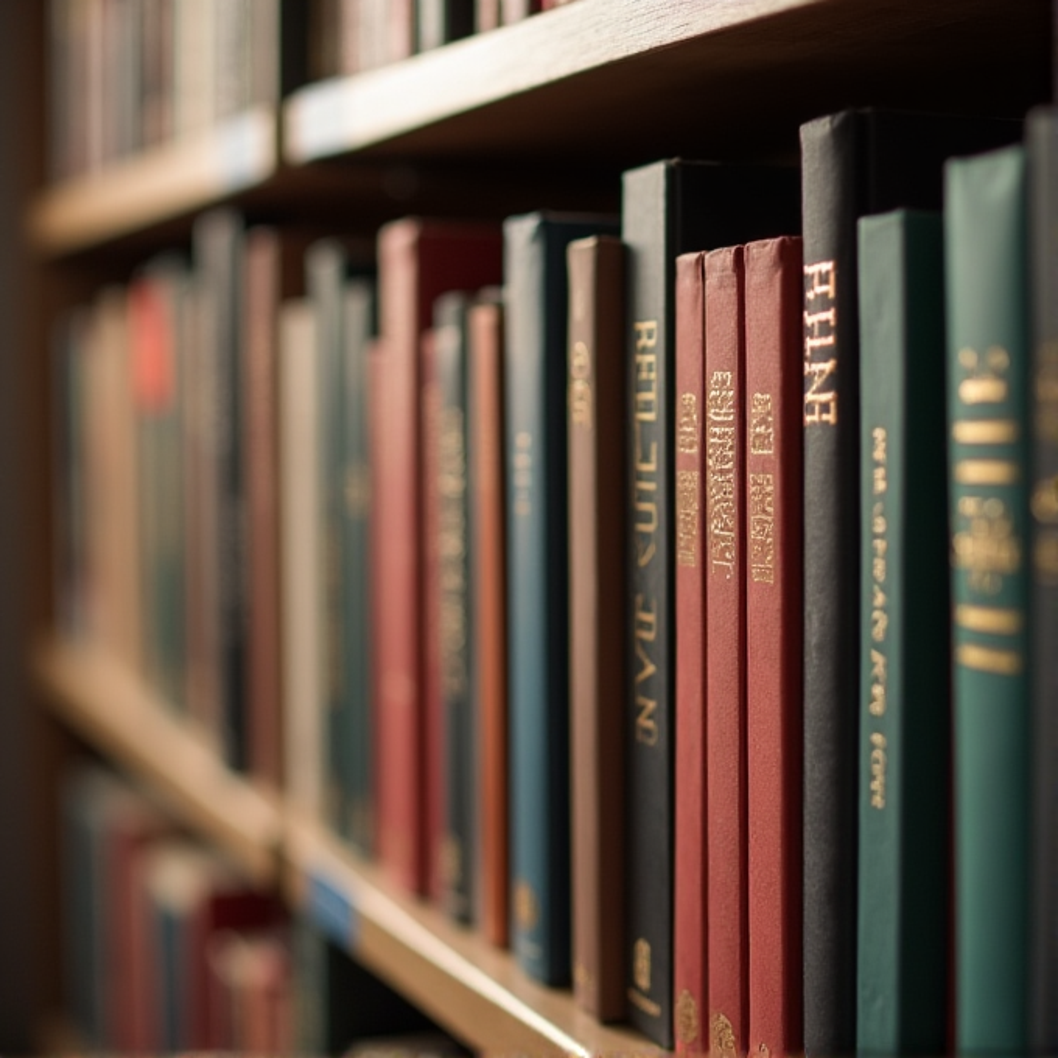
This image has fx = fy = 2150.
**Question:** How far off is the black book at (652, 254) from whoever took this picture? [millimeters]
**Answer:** Estimated at 661mm.

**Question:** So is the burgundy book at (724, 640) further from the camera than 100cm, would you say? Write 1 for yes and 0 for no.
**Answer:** 0

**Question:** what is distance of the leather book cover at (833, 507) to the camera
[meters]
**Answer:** About 0.588m from the camera.

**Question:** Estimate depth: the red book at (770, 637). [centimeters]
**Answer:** Estimated at 61.1cm.

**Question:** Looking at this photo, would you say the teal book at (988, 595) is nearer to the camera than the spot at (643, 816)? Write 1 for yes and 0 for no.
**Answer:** 1

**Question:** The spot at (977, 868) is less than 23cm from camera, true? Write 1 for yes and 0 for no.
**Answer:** 0

